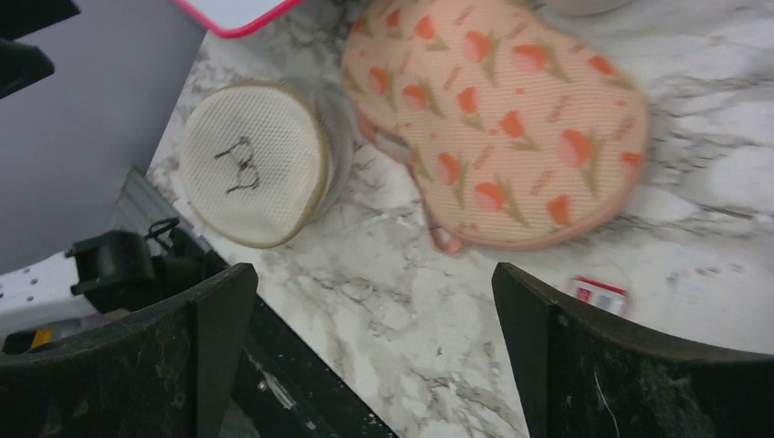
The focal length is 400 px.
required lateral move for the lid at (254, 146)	left
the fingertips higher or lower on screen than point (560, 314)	higher
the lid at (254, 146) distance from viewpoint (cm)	38.5
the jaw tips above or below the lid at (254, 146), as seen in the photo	below
